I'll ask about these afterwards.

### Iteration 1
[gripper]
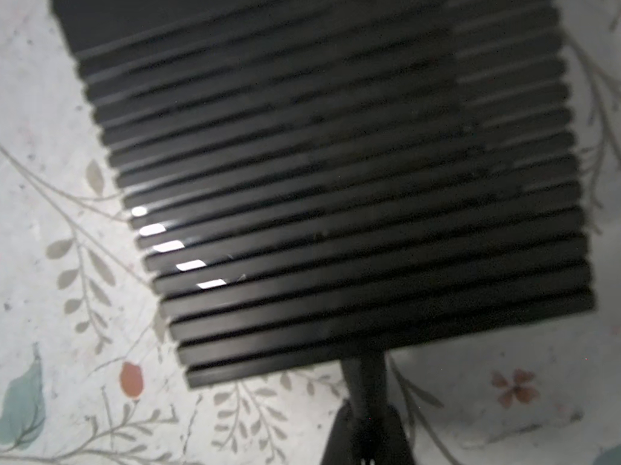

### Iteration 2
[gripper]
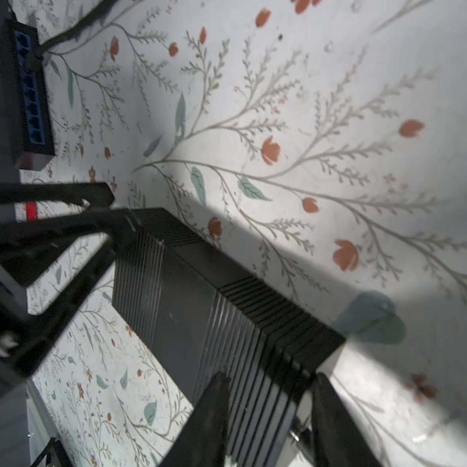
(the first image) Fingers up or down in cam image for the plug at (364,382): up

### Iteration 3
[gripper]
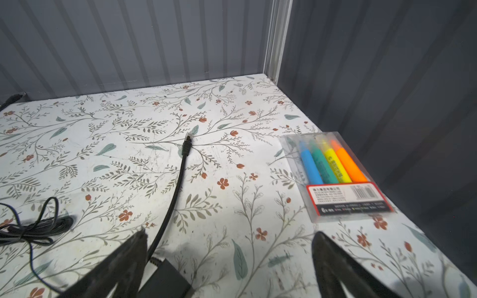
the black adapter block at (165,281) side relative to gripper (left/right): left
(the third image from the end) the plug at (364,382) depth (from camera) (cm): 8.4
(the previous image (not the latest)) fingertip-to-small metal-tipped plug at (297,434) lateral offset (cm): right 0.8
